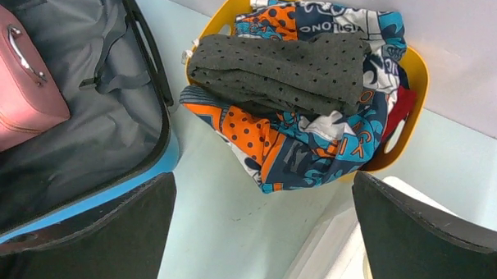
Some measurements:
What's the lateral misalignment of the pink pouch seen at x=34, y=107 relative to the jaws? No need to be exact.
left by 31 cm
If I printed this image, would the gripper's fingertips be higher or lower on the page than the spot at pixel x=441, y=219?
higher
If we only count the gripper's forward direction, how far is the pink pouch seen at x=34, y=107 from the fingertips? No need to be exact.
about 22 cm
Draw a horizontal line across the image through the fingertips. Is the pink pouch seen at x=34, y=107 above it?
yes
